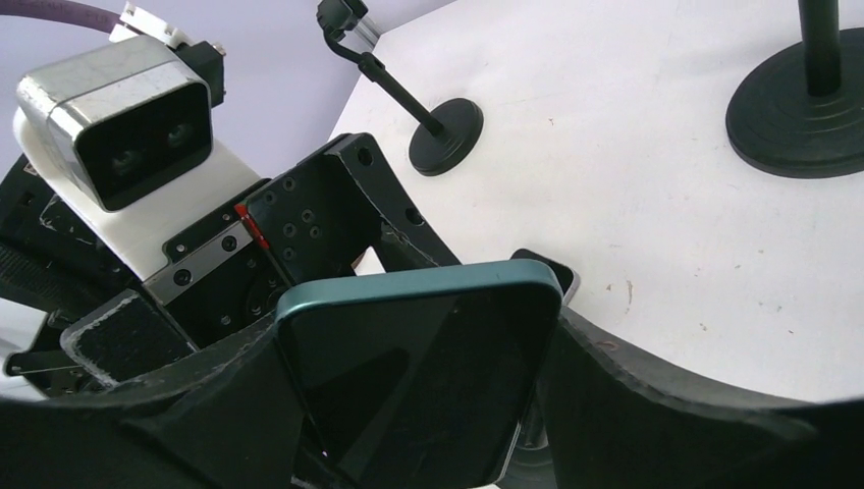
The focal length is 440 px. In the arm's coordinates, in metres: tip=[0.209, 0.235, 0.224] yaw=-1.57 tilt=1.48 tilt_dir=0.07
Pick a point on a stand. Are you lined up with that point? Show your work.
Stand: pixel (796, 106)
Going straight down, the gripper lands at: (641, 412)
Gap right in the picture: about 0.154 m
Gap up in the picture: about 0.183 m
Picture right, in the arm's axes = (cos(yaw), sin(yaw)) = (cos(-1.57), sin(-1.57)) = (0.001, -1.000)
Picture up, in the arm's axes = (-sin(yaw), cos(yaw)) = (1.000, 0.001)
Move = gap right * picture right + gap up * picture up = 0.154 * (0.001, -1.000) + 0.183 * (1.000, 0.001) = (0.183, -0.154) m
New position = tip + move = (0.209, 0.235) + (0.183, -0.154) = (0.392, 0.081) m
Distance to move = sqrt(0.183^2 + (-0.154)^2) = 0.239 m
Lined up (within 0.02 m)? 0.239 >= 0.02, so no
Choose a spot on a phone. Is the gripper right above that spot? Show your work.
Phone: pixel (412, 345)
Going straight down, the gripper lands at: (641, 412)
Gap right in the picture: about 0.015 m (measured parallel to the ground, though from here the point appears left of the landing spot)
Gap up in the picture: about -0.027 m (measured parallel to the ground, though from here the point appears above the landing spot)
Picture right, in the arm's axes = (cos(yaw), sin(yaw)) = (cos(-1.57), sin(-1.57)) = (0.001, -1.000)
Picture up, in the arm's axes = (-sin(yaw), cos(yaw)) = (1.000, 0.001)
Move = gap right * picture right + gap up * picture up = 0.015 * (0.001, -1.000) + (-0.027) * (1.000, 0.001) = (-0.027, -0.015) m
New position = tip + move = (0.209, 0.235) + (-0.027, -0.015) = (0.182, 0.220) m
Distance to move = sqrt((-0.027)^2 + (-0.015)^2) = 0.031 m
Lined up (within 0.02 m)? 0.031 >= 0.02, so no
